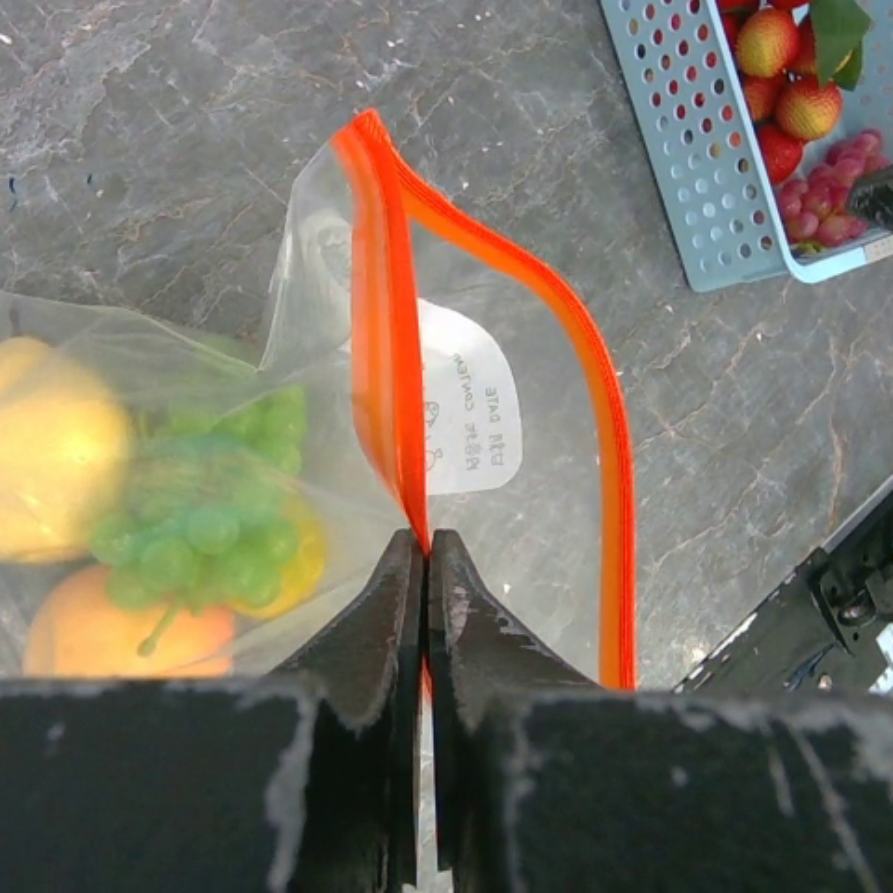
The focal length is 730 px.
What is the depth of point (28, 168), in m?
0.318
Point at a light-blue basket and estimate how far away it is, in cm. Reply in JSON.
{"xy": [672, 47], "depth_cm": 40.5}
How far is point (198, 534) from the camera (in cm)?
26.0
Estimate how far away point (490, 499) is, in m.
0.405
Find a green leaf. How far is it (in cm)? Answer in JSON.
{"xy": [841, 28], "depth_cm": 42.3}
